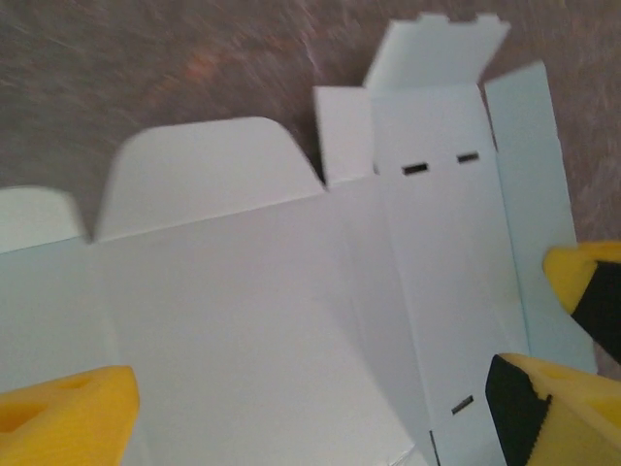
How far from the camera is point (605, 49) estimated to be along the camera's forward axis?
37.3 cm

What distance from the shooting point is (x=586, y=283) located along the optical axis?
0.205m

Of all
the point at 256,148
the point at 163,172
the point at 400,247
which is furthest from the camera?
the point at 400,247

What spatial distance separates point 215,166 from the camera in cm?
16.9

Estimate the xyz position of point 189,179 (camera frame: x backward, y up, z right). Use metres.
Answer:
(-0.163, 0.023, -0.050)

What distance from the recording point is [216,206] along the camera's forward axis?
16.7 cm

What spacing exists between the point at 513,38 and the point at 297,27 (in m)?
0.198

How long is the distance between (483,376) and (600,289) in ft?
0.281

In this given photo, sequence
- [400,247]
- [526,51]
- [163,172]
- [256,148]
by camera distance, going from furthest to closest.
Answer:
[526,51]
[400,247]
[256,148]
[163,172]

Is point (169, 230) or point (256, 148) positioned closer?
point (169, 230)

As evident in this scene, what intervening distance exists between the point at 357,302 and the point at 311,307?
2.8 cm

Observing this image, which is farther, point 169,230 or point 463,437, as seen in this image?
point 463,437

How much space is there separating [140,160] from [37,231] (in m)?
0.045

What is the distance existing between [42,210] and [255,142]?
0.090 meters

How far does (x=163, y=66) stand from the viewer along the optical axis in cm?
16.2

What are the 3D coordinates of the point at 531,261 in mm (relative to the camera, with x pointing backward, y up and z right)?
(-250, -18, 149)

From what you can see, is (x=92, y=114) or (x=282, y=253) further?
(x=282, y=253)

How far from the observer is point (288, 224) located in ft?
0.600

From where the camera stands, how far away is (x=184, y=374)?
155 mm

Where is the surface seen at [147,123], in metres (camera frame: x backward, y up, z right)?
(-0.157, 0.045, -0.066)

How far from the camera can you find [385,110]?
217mm

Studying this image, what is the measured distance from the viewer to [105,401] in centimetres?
7.9

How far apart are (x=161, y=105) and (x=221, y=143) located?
0.095 feet
